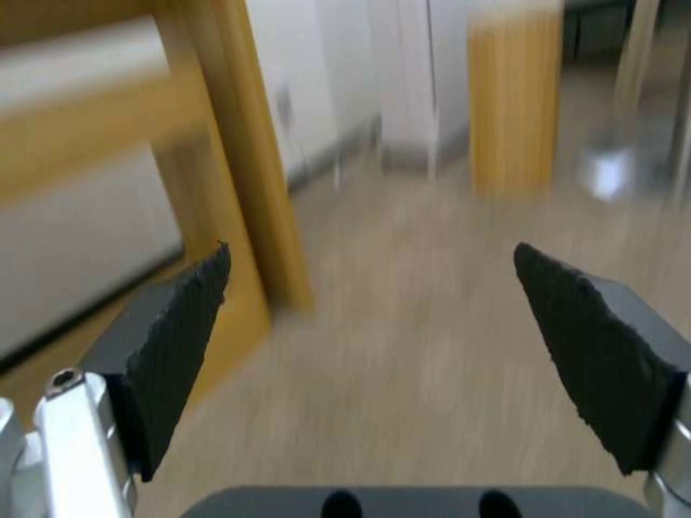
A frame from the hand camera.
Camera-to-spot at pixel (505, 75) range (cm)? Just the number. 101.3
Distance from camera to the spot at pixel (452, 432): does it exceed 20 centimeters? Yes.
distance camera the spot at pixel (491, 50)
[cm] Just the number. 100.9
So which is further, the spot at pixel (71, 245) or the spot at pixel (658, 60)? spot at pixel (658, 60)
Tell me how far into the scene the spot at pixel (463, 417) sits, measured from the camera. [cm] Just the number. 59.5
